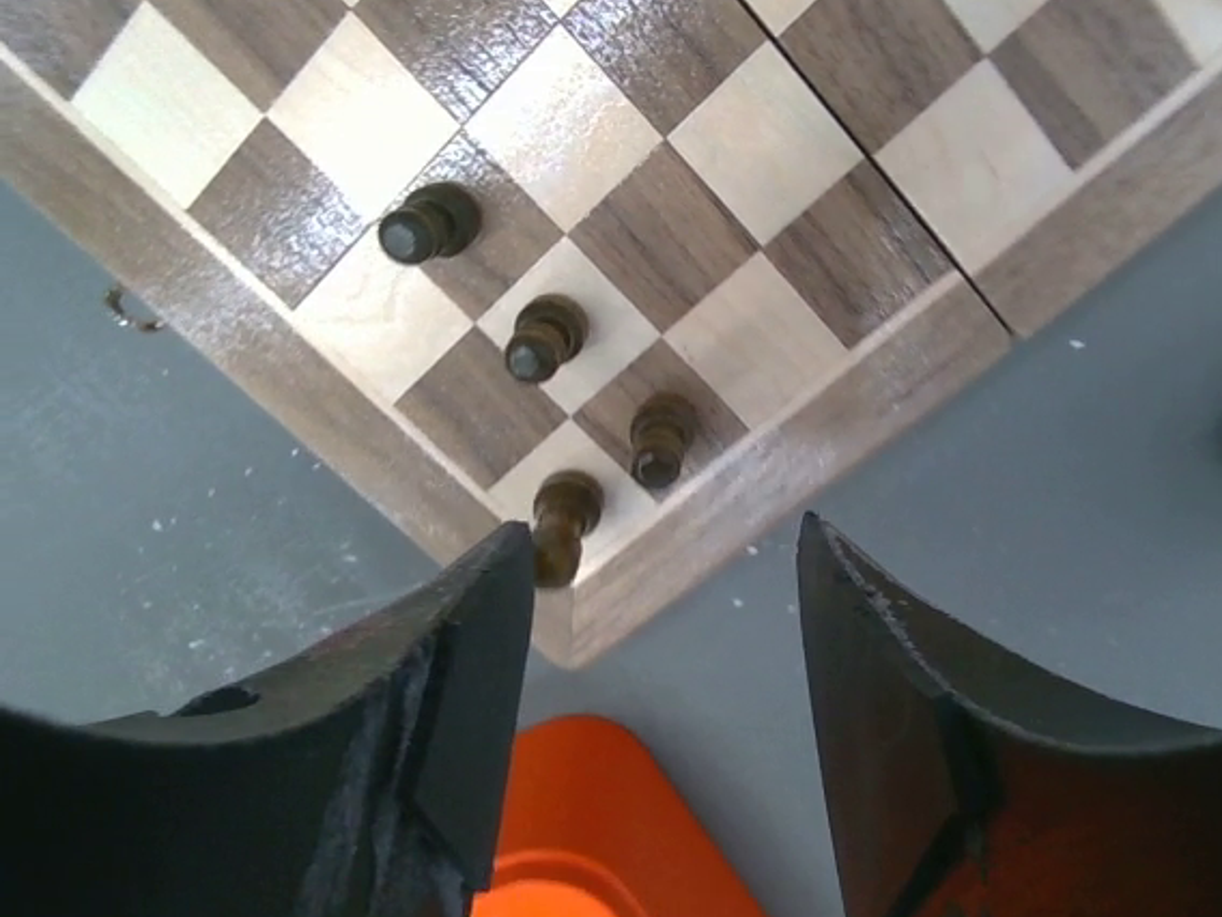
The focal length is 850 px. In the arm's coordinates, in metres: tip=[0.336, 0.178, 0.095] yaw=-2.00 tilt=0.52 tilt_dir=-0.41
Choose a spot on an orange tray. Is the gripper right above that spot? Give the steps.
Orange tray: at (605, 851)
Going straight down, the gripper lands at: (670, 472)
Offset right in the image ≈ -0.017 m
Offset up in the image ≈ -0.114 m
Image right, in the arm's axes = (cos(yaw), sin(yaw)) = (cos(-2.00), sin(-2.00)) = (-0.416, -0.909)
Image up, in the arm's axes = (-sin(yaw), cos(yaw)) = (0.909, -0.416)
Move = offset right * image right + offset up * image up = -0.017 * (-0.416, -0.909) + (-0.114) * (0.909, -0.416) = (-0.097, 0.063) m
Goal = tip + move = (0.336, 0.178) + (-0.097, 0.063) = (0.239, 0.241) m
Distance to move = sqrt((-0.097)^2 + 0.063^2) = 0.116 m
Lined up (within 0.02 m)? 0.116 >= 0.02, so no
